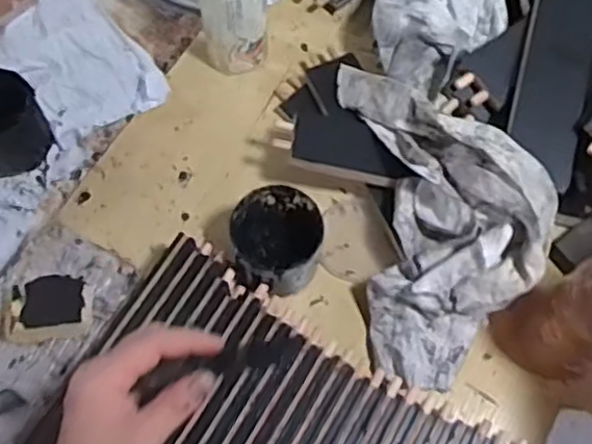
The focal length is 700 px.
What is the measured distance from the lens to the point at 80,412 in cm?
39.2

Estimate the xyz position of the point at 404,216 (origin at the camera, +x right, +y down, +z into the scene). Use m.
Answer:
(0.093, -0.005, 0.605)

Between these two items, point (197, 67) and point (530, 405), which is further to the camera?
point (197, 67)

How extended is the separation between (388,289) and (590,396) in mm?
200

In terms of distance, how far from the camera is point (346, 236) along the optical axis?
26.05 inches

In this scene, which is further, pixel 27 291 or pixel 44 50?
pixel 44 50

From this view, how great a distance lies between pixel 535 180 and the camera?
0.555m

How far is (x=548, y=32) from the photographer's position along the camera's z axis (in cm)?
61.0

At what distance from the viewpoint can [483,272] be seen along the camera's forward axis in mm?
560

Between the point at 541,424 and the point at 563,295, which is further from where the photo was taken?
the point at 541,424

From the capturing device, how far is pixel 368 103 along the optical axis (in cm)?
66.7

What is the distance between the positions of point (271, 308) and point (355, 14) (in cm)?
36.5

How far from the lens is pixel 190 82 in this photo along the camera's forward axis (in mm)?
728

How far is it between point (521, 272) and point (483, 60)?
202 millimetres

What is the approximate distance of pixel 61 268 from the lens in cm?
57.5

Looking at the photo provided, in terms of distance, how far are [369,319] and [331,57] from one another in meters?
0.280

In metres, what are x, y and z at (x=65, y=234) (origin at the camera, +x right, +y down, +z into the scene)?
(-0.195, 0.011, 0.588)

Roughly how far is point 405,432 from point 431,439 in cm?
2.1

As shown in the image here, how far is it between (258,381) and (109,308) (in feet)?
0.440

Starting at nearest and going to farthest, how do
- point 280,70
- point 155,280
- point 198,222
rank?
point 155,280 → point 198,222 → point 280,70

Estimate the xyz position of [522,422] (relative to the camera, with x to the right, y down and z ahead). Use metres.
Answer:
(0.193, 0.171, 0.599)

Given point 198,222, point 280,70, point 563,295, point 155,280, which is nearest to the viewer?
point 563,295

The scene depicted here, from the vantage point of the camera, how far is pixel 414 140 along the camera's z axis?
0.639m
